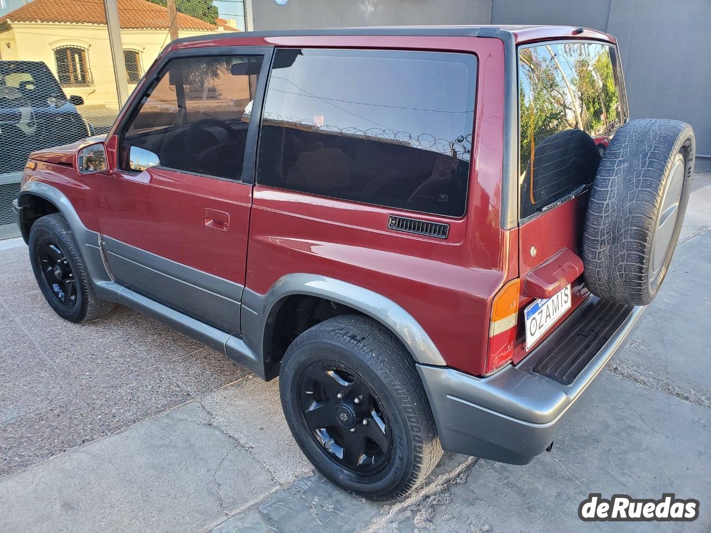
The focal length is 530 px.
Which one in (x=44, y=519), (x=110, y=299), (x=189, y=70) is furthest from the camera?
(x=110, y=299)

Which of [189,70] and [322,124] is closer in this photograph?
[322,124]

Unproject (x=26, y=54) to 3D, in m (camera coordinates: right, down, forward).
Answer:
(-3.52, -2.27, 5.63)

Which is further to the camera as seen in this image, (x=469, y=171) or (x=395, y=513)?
(x=395, y=513)

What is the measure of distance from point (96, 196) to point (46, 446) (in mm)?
1386

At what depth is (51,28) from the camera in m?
5.80

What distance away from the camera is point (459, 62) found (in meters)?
1.77

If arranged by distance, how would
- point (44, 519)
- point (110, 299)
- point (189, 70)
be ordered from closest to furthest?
point (44, 519) < point (189, 70) < point (110, 299)

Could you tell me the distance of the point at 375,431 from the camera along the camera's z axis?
2.09 m

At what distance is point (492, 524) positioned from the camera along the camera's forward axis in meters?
2.11

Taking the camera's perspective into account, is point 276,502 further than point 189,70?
No

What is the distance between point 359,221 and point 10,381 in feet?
7.68

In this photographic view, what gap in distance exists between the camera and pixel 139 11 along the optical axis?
20.9 ft

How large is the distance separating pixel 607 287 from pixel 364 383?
1016mm

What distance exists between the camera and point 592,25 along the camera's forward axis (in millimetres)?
10195

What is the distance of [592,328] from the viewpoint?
7.39 feet

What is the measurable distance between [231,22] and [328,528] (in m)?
7.19

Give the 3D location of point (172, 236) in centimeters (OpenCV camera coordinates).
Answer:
(-92, -15, 266)

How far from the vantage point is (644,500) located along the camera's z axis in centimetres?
225

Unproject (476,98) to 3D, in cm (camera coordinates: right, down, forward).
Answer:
(40, -55, 172)

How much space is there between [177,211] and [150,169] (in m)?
0.33

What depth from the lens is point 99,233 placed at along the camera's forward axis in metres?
3.14

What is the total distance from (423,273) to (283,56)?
115cm
